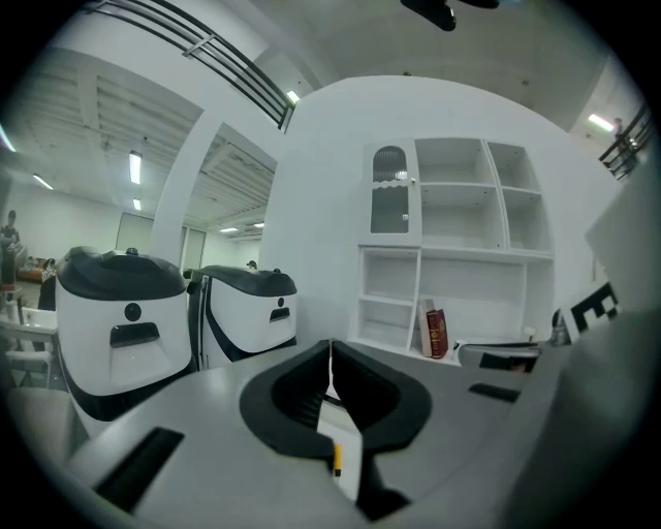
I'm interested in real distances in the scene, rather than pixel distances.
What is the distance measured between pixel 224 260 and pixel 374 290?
6844 millimetres

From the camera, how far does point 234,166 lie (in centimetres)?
204.0

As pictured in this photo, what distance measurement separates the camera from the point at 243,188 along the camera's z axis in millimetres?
2729

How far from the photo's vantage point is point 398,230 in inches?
26.82

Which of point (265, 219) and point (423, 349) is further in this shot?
point (265, 219)

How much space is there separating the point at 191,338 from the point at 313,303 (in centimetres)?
87.9

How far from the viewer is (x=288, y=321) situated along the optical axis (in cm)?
91.8

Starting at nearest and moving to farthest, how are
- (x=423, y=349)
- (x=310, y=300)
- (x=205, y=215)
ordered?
(x=423, y=349) < (x=310, y=300) < (x=205, y=215)

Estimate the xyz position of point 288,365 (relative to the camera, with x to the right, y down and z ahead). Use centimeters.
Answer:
(-2.1, 5.3, 7.1)

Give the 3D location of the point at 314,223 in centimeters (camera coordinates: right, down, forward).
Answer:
(-12.4, -33.1, 125.7)

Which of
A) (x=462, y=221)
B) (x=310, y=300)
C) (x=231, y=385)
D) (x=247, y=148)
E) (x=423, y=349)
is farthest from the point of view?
(x=247, y=148)

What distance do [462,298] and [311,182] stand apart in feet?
4.77

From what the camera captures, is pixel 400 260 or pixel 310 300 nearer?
pixel 400 260

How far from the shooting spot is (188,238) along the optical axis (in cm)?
483.8

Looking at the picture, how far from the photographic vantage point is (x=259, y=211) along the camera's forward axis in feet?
12.39

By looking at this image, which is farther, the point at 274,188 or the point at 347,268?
the point at 274,188

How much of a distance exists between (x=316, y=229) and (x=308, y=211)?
0.21m

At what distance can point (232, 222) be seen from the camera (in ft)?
14.88

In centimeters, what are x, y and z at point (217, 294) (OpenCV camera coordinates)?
(-56.5, 15.7, 68.1)

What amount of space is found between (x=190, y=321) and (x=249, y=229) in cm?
481.6

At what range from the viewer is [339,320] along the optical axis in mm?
1038

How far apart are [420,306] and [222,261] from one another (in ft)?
23.49

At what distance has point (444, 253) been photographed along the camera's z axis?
662 millimetres
